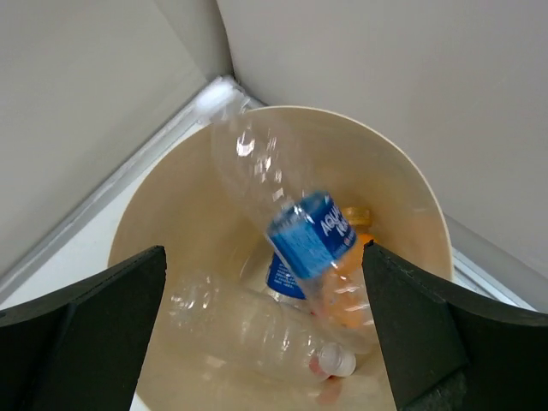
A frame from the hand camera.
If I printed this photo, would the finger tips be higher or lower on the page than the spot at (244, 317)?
The finger tips are higher in the photo.
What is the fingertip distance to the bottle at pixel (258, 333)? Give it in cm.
The fingertips are 18.2 cm from the bottle at pixel (258, 333).
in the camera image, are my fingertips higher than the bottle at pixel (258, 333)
Yes.
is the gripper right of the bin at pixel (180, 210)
yes
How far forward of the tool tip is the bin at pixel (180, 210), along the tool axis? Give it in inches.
Still 4.3 in.
